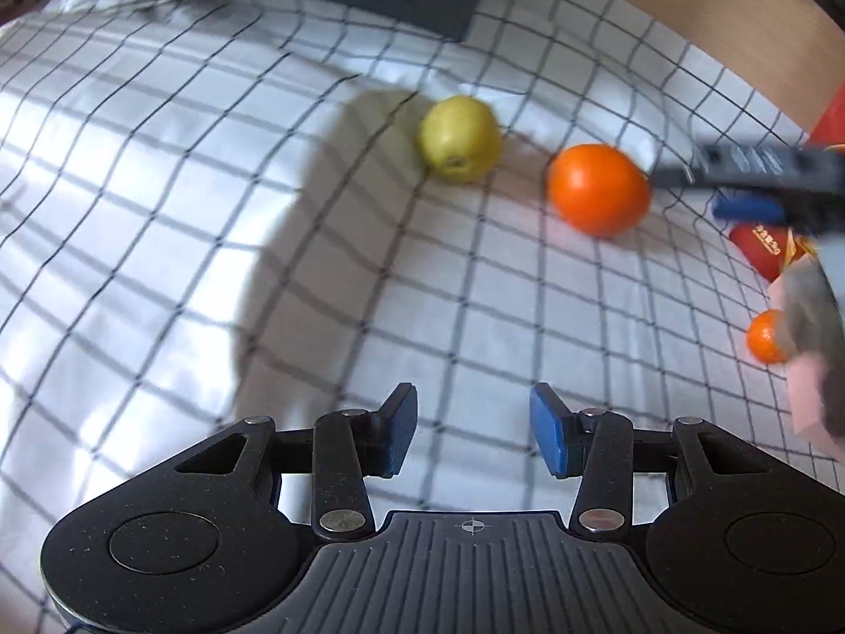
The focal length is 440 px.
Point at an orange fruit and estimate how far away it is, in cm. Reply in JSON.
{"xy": [599, 189], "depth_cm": 29.4}
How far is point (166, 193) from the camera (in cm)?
19.1
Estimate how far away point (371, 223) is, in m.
0.253
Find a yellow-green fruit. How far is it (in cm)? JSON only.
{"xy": [458, 138], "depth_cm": 28.2}
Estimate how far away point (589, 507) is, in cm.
6.5
